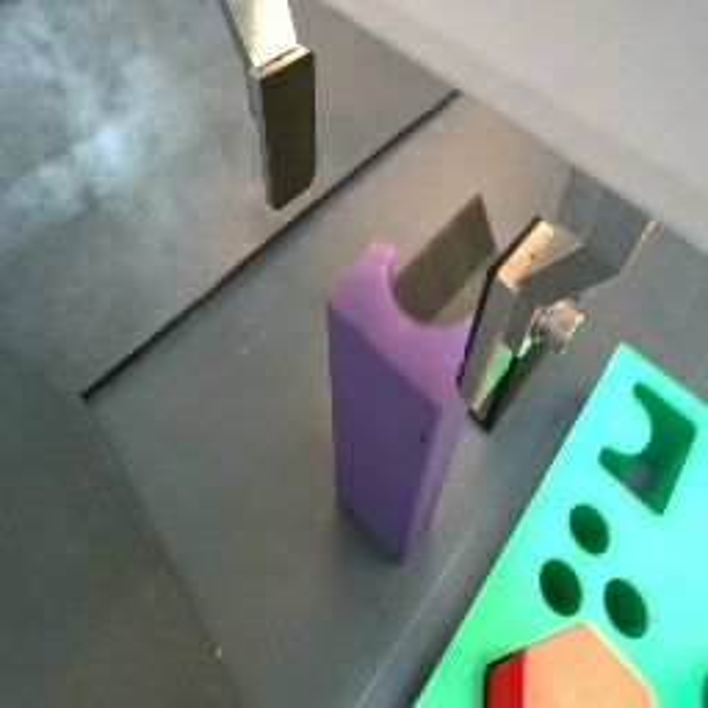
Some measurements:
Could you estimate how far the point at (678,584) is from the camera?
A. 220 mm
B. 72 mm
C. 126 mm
A

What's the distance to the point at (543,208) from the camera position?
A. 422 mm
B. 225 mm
A

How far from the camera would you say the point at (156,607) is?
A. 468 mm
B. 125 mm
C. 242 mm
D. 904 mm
C

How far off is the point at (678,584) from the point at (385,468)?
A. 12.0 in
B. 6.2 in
B

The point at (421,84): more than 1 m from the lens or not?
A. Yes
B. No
B

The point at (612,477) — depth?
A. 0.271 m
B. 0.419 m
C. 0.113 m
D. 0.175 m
A

